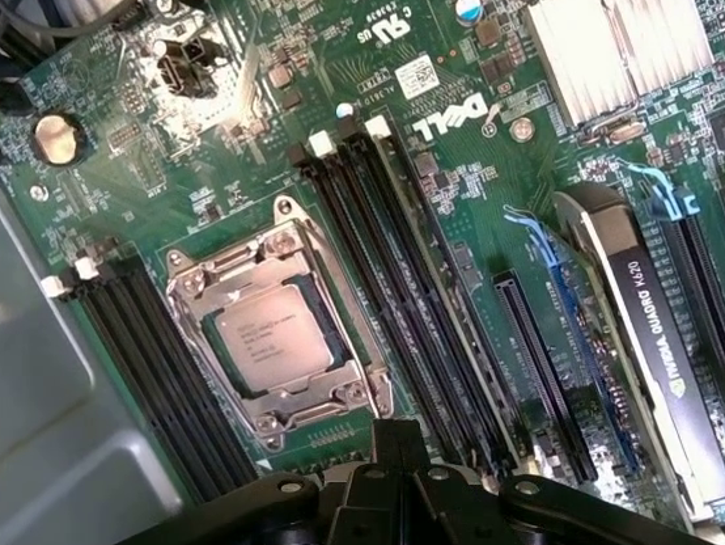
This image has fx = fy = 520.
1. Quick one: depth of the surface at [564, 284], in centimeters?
18.3cm
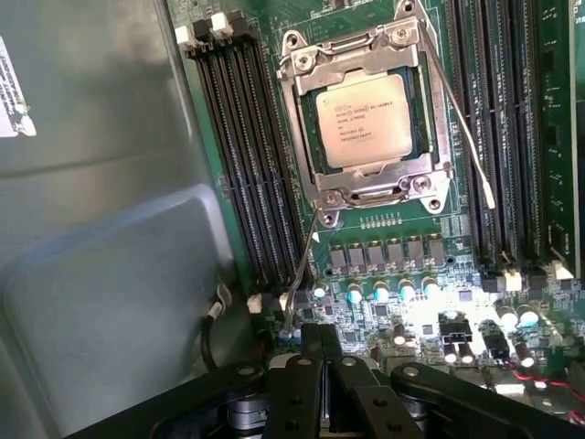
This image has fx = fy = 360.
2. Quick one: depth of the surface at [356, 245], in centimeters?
20.0cm
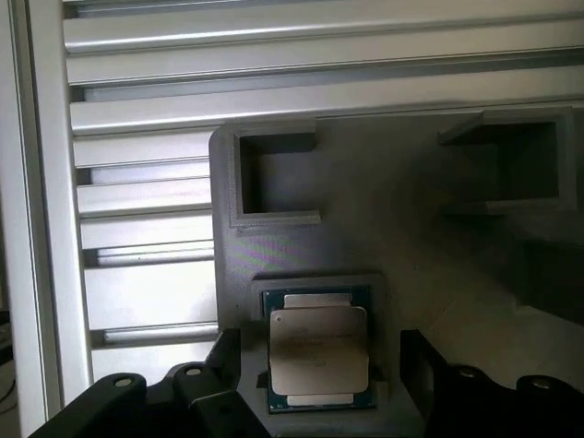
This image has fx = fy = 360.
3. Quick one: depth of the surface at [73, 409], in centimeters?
8.0cm
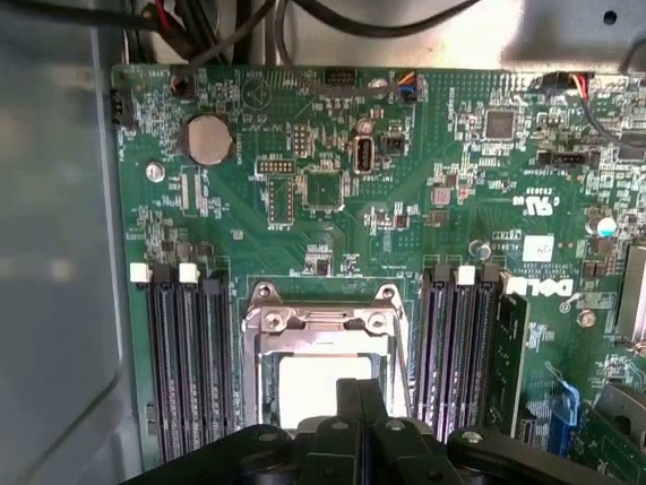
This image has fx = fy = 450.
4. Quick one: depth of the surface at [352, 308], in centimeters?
20.0cm
